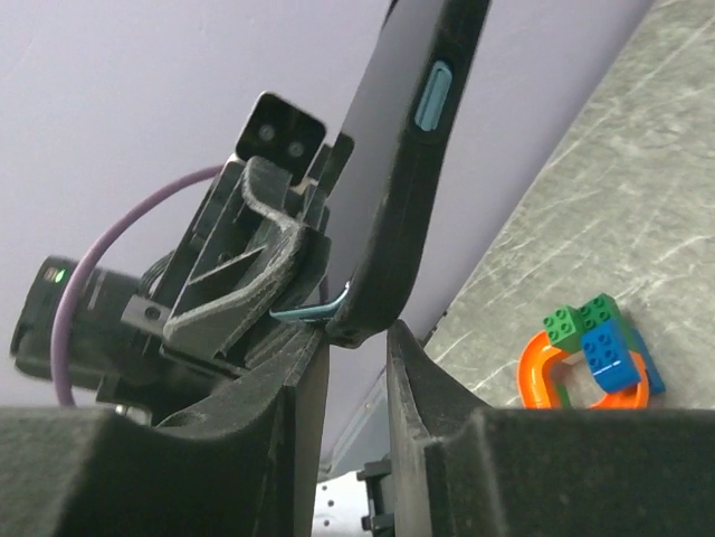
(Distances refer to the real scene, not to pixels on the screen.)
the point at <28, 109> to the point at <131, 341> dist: 41 centimetres
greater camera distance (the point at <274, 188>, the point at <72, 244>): the point at <72, 244>
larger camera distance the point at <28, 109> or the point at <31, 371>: the point at <28, 109>
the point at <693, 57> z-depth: 51 centimetres
